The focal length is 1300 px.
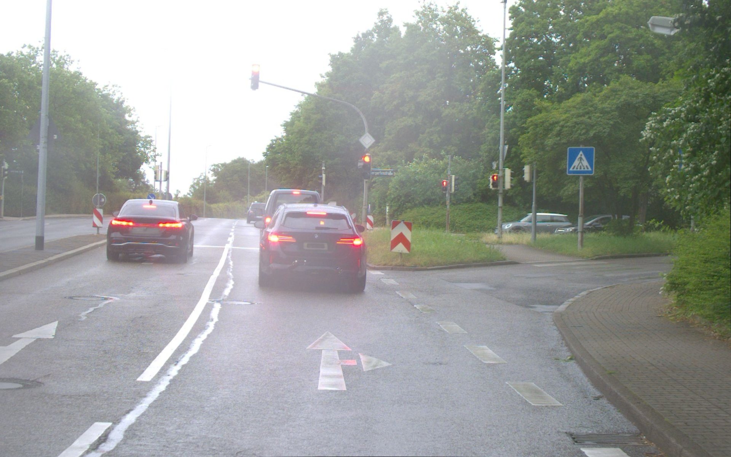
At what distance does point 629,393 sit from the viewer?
34.7 feet

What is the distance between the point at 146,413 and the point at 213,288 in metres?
12.6

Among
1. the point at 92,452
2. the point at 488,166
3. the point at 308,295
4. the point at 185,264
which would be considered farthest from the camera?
the point at 488,166

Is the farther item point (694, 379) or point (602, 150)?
point (602, 150)

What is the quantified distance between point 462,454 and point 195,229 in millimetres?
21758

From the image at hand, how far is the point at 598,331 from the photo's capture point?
16.6m

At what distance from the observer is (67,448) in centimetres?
820

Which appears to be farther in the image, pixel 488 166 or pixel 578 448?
pixel 488 166

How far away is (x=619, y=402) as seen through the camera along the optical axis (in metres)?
10.8

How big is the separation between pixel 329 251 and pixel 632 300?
5.22 metres

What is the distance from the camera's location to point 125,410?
959 centimetres

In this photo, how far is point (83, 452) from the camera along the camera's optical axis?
8.17 m

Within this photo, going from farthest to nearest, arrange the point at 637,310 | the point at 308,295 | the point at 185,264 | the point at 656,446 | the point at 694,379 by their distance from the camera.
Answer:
the point at 185,264 > the point at 308,295 > the point at 637,310 > the point at 694,379 > the point at 656,446

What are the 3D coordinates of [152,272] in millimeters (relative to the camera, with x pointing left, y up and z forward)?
(4200, -952, 26004)

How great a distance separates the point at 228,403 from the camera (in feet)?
33.9

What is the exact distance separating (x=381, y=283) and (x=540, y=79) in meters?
51.6

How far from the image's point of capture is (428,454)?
8.34 m

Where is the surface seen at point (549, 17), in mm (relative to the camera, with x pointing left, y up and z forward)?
(-10721, 11767, 74882)

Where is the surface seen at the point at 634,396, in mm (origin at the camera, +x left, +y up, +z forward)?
(-2211, -1397, 10616)

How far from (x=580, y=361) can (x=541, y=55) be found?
201ft

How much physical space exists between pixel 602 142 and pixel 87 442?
34550mm

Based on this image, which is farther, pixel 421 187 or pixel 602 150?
pixel 421 187

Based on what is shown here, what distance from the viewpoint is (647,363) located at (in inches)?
505
